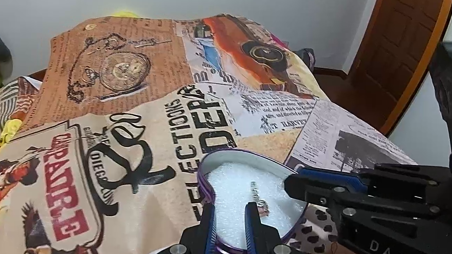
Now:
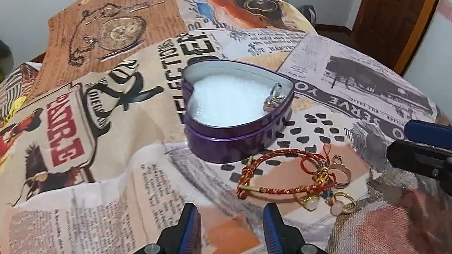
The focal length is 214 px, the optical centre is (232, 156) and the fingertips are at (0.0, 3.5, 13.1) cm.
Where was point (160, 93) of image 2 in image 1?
[172, 178]
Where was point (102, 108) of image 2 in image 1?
[106, 176]
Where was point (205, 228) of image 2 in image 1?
out of view
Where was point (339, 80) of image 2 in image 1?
[347, 163]
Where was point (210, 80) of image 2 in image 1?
[227, 173]
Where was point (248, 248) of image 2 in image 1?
out of view
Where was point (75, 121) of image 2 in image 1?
[76, 189]
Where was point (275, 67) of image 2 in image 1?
[287, 149]
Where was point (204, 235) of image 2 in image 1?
out of view
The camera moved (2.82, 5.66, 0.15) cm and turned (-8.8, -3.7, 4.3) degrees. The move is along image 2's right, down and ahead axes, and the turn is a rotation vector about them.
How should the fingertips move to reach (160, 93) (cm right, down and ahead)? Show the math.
Same point in image 1: (172, 178)
Lens distortion: too large to triangulate
Depth by eye ≈ 19.9 cm
Right of the camera ≈ -7.2 cm
Down from the camera ≈ -6.4 cm
From the fingertips = (right, down, depth) - fingertips = (-7.2, -6.4, 19.9) - (0.0, 3.5, 13.1) = (-7.2, -9.9, 6.8) cm
Would the fingertips close on that exact spot? no
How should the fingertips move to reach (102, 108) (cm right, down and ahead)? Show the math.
Same point in image 1: (106, 176)
Lens distortion: too large to triangulate
Depth by eye ≈ 21.6 cm
Right of the camera ≈ -15.4 cm
Down from the camera ≈ -5.7 cm
From the fingertips = (right, down, depth) - fingertips = (-15.4, -5.7, 21.6) - (0.0, 3.5, 13.1) = (-15.4, -9.2, 8.5) cm
Would the fingertips close on that exact spot? no
